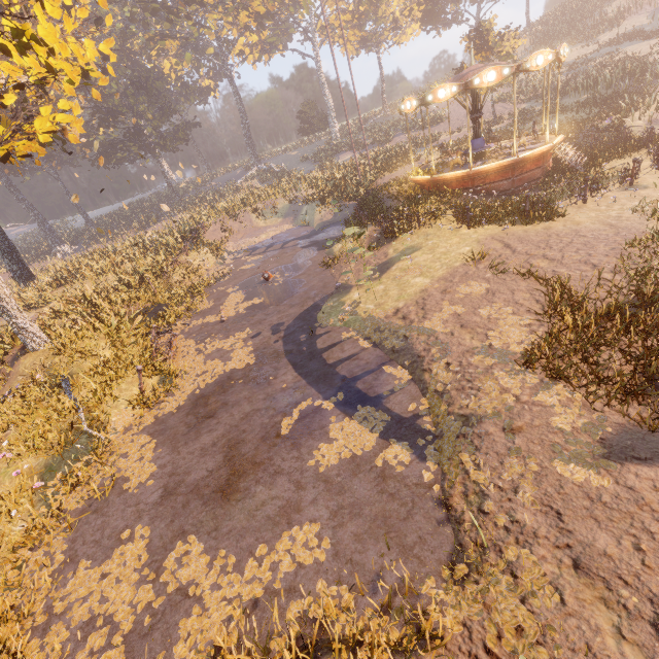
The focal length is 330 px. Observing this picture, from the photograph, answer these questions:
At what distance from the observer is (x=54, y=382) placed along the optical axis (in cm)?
1051

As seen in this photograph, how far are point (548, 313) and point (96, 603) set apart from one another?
975cm

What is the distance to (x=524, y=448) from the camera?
4848mm

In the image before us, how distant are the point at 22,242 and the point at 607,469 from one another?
79898mm

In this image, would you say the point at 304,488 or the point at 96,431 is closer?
the point at 304,488

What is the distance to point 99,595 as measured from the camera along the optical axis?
5270 millimetres

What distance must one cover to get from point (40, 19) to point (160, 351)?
933 centimetres

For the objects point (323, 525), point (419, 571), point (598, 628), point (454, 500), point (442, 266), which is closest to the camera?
point (598, 628)

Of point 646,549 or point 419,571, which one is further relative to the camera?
point 419,571

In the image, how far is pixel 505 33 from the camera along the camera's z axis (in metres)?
26.3

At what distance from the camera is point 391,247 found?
46.2 ft

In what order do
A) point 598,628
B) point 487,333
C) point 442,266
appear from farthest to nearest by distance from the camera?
point 442,266 → point 487,333 → point 598,628

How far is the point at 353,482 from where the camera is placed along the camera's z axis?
5699 mm

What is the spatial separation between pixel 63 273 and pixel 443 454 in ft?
91.0

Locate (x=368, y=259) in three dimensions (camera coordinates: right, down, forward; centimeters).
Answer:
(167, -300, 1421)

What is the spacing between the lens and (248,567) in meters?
4.98

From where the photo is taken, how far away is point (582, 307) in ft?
21.9

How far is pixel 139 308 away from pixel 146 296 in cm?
206

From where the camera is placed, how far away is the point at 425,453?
18.9 ft

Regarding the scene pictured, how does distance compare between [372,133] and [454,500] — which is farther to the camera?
[372,133]

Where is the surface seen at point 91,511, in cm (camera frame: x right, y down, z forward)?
(-495, 377, 684)

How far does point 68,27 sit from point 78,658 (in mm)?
11761

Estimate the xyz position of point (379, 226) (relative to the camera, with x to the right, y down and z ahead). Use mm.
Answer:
(2482, -5143, 16375)
